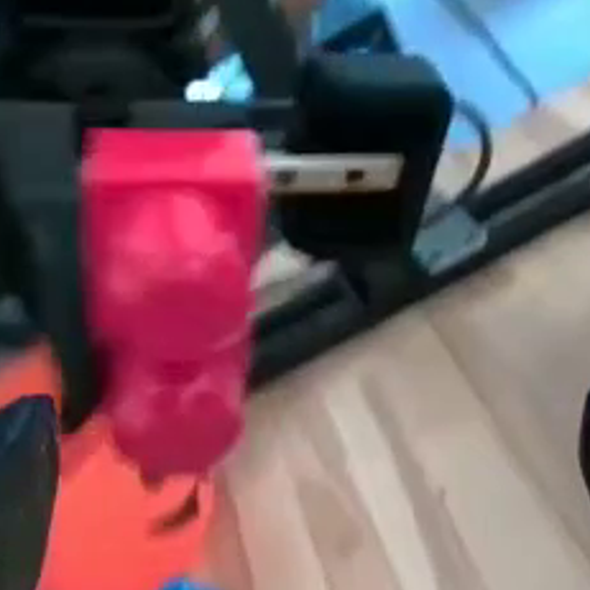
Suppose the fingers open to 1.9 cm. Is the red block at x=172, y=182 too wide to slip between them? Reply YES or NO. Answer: YES
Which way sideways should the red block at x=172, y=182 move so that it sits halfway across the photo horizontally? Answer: right
